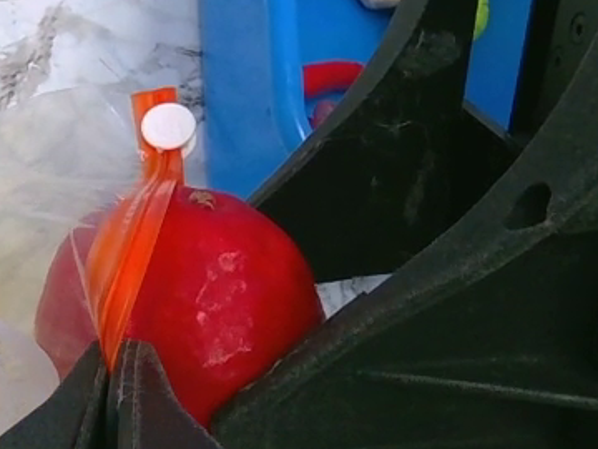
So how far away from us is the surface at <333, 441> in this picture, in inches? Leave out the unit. 6.1
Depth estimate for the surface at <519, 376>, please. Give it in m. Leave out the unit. 0.152
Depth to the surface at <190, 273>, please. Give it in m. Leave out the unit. 0.154
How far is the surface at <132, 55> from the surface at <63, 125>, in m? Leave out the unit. 0.091
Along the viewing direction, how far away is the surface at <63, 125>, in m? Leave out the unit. 0.405
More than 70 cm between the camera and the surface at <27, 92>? No
